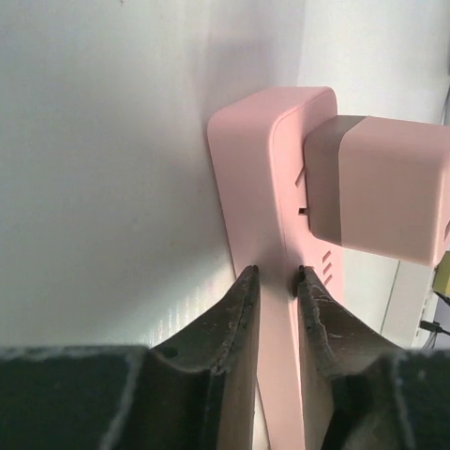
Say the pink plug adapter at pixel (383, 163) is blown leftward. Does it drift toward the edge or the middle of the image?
The middle.
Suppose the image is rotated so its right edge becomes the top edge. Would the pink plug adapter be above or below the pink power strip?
Above.
